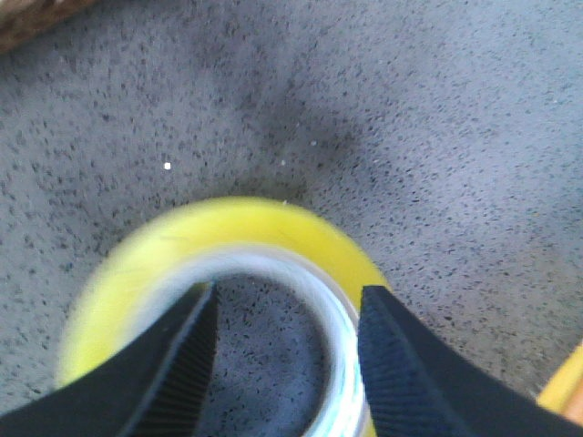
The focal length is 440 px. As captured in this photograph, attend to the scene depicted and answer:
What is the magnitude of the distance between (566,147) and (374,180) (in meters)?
0.114

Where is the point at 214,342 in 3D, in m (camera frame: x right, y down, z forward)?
(-0.021, 0.035, 0.118)

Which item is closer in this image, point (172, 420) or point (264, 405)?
point (172, 420)

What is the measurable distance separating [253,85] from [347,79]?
1.90 inches

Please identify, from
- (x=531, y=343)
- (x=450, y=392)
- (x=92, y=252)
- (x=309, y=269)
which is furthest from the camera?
(x=531, y=343)

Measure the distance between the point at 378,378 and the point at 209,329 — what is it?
0.044 meters

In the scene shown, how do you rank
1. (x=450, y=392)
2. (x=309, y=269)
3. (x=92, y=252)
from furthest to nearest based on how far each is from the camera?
(x=92, y=252), (x=309, y=269), (x=450, y=392)

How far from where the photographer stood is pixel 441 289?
0.207 meters

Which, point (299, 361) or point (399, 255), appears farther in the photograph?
point (399, 255)

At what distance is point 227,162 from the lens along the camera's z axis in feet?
0.658

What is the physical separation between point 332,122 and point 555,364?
15.3 cm

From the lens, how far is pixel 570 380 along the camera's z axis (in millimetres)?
167

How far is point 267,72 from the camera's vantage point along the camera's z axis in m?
0.216

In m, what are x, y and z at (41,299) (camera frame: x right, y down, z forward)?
(-0.096, 0.035, 0.171)

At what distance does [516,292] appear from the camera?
0.698 feet

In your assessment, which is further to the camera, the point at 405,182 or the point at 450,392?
the point at 405,182

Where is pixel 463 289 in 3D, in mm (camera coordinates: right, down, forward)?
(78, 38, 208)

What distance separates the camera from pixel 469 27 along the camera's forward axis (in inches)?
9.90

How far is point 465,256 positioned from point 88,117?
0.181m

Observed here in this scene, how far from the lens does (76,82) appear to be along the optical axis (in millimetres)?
193

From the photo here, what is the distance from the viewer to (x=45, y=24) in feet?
0.628

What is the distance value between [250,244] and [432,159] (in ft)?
0.379

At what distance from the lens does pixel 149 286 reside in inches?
5.70
